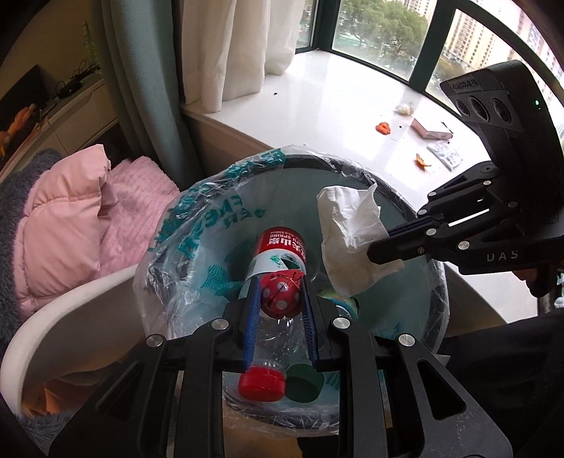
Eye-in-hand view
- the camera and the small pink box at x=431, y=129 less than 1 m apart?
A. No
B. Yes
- B
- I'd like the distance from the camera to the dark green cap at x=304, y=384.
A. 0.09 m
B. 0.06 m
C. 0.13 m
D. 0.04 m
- C
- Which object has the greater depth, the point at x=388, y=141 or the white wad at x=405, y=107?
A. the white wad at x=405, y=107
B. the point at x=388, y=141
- A
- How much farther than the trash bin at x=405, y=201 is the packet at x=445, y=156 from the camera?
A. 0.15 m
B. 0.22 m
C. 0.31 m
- B
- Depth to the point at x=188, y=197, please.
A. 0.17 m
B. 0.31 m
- A
